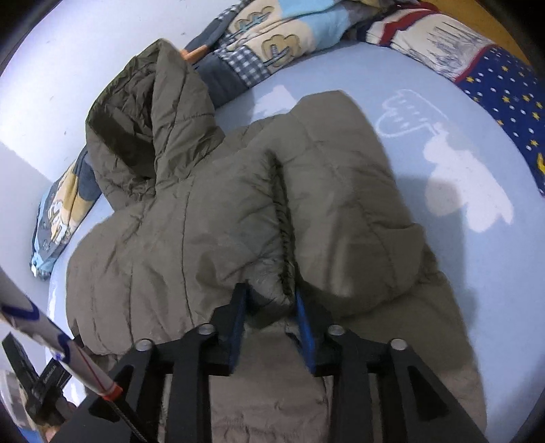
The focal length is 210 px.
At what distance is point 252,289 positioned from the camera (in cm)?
11.6

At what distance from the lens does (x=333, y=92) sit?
6.36 inches

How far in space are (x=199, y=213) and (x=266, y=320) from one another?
3.35 inches

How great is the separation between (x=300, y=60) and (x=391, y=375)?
0.532 metres

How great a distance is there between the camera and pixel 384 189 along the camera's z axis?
0.411 ft

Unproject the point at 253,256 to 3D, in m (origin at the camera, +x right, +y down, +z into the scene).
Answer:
(-0.009, 0.012, 0.123)

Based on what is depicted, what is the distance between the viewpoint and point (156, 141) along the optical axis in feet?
0.807

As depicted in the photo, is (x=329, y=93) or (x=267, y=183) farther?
(x=329, y=93)

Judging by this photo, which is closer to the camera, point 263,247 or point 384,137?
point 263,247

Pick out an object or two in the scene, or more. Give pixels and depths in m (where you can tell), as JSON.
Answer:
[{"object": "star-patterned blue blanket", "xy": [504, 92]}, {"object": "jacket", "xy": [170, 222], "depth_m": 0.159}]

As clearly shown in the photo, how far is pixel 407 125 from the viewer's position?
0.185 metres

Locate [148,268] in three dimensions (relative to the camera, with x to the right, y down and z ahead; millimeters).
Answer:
(-101, 27, 152)

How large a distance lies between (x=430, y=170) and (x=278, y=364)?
220 millimetres

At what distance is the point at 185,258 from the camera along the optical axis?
0.138 metres

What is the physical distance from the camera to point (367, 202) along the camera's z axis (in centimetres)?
12.2

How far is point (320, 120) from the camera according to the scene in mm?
151

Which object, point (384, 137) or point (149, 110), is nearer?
point (384, 137)

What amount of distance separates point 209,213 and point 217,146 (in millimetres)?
168
